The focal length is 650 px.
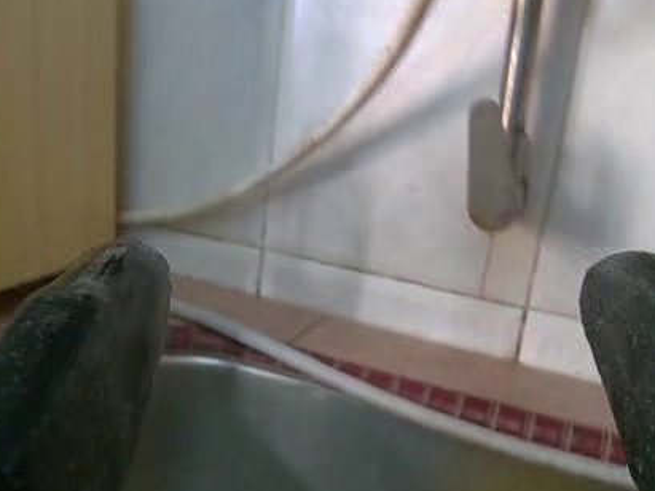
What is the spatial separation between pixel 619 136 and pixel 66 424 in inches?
14.77

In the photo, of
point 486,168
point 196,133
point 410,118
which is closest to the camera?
point 486,168

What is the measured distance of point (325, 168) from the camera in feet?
1.452

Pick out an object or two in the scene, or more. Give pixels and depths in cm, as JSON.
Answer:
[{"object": "tap pipe", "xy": [523, 56], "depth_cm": 35.2}]

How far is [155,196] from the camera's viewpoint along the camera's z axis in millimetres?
497

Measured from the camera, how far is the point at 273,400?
0.392 metres

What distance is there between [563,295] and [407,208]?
11.4cm

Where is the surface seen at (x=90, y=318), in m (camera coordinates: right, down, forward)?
(-0.026, 0.008, 0.071)

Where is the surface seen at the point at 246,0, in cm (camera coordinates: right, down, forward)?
(-5.6, -17.0, 44.0)

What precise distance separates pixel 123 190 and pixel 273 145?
137 millimetres

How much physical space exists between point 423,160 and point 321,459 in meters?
0.199

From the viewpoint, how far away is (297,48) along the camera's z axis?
433mm

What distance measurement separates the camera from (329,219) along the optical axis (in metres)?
0.450

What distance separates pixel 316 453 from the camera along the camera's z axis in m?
0.387

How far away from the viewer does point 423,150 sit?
41.5 cm

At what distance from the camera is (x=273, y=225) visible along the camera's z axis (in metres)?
0.467

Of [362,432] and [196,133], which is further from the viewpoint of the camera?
[196,133]

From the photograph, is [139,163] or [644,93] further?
[139,163]
